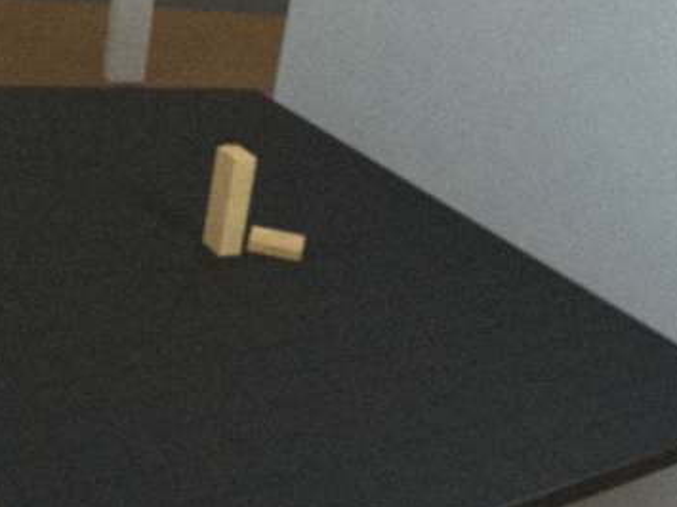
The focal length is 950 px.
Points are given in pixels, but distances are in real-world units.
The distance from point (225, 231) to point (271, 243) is 7 cm.
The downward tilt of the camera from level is 23 degrees.
